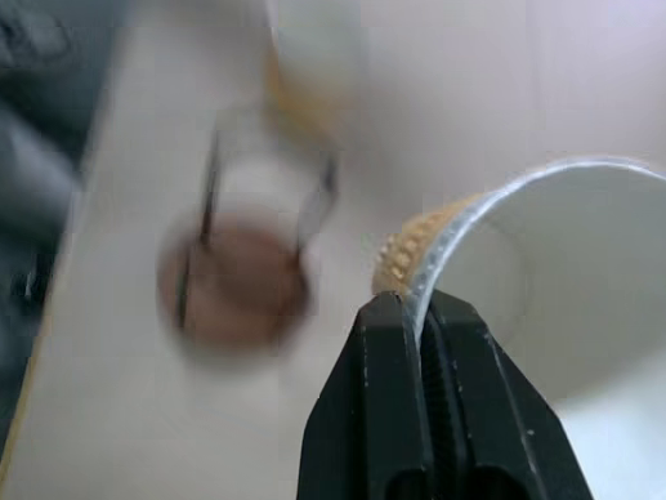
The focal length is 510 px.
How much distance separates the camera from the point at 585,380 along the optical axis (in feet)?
0.41

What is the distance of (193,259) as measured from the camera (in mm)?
358

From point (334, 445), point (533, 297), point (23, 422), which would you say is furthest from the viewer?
point (23, 422)

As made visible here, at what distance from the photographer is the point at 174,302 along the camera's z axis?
0.34 metres

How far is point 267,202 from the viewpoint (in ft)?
1.29

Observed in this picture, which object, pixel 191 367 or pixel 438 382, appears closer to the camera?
pixel 438 382

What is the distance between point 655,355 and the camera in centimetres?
11.1

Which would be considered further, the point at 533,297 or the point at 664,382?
the point at 533,297

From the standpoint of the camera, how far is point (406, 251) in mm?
98

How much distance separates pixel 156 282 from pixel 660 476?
1.020 feet

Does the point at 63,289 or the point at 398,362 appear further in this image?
the point at 63,289

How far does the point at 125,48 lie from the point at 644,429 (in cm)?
43.9

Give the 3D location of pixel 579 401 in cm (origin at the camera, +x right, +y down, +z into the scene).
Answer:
(6.2, 3.8, 12.4)

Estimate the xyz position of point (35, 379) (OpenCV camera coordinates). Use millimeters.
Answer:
(-177, 77, 306)

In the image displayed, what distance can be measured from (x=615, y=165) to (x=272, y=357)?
0.30m

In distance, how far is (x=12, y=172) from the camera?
0.52 metres

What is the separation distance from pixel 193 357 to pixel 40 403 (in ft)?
0.29

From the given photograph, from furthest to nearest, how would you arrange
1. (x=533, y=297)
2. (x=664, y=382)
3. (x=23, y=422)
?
(x=23, y=422)
(x=533, y=297)
(x=664, y=382)

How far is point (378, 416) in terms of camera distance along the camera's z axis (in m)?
0.06

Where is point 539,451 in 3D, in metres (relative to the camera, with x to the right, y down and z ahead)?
(0.025, 0.024, 0.060)

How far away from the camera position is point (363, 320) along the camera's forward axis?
79mm

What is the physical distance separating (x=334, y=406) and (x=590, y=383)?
8.6 cm

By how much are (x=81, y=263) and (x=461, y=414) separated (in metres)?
0.33
